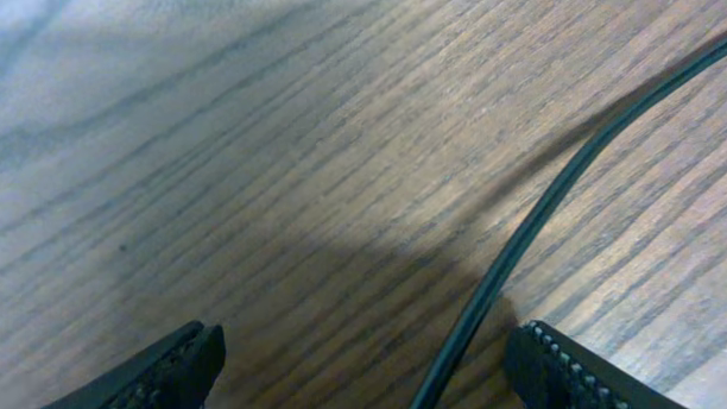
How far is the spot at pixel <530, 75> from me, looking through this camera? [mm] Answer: approximately 121 mm
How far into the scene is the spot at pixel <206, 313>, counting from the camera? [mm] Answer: approximately 110 mm
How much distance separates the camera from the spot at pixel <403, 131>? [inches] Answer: approximately 4.7 in
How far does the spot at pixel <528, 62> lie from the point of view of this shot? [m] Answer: approximately 0.122 m
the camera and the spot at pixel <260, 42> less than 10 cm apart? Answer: no
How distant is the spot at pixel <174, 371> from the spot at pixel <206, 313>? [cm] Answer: approximately 3.2 cm
